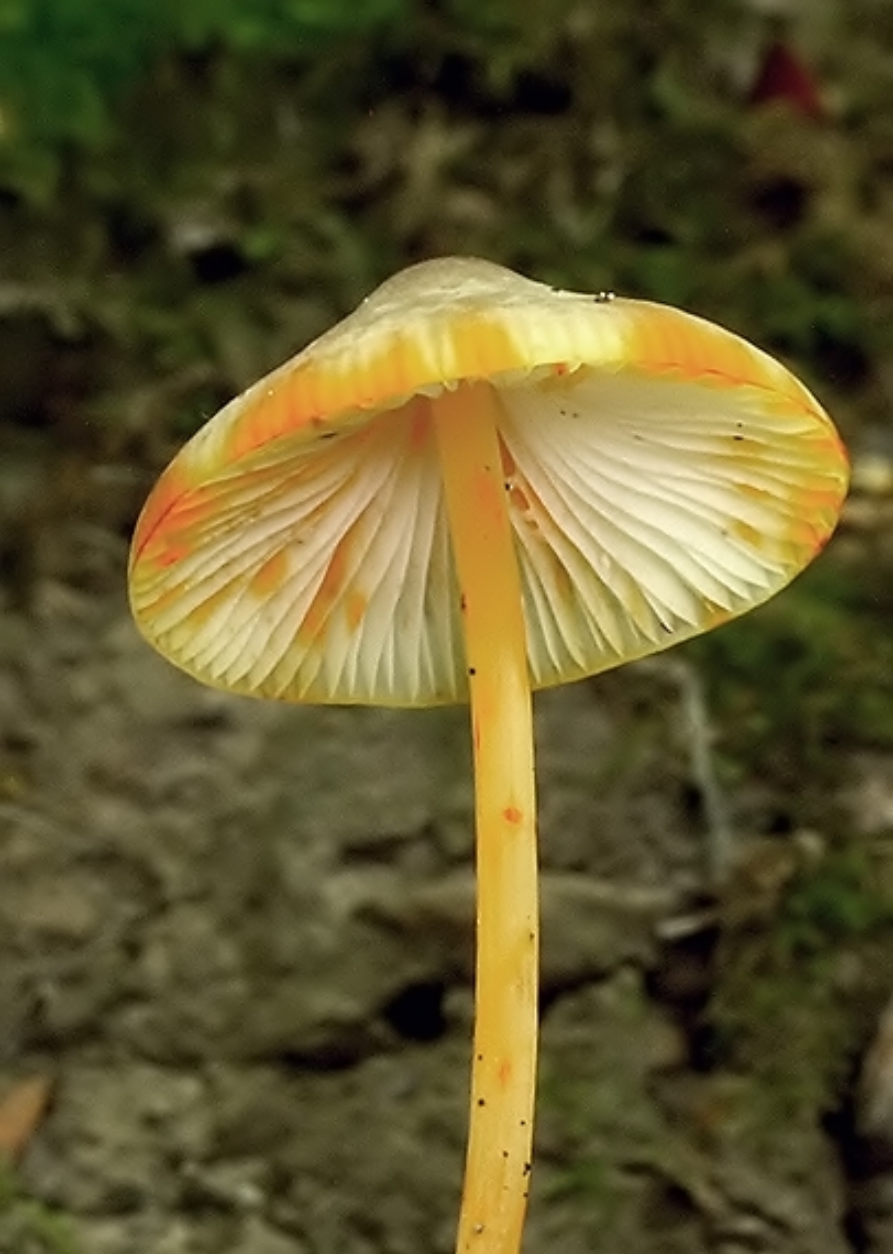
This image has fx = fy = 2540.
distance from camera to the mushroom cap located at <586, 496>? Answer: It's about 0.082 m away.
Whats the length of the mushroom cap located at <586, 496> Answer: It's about 0.022 m long.
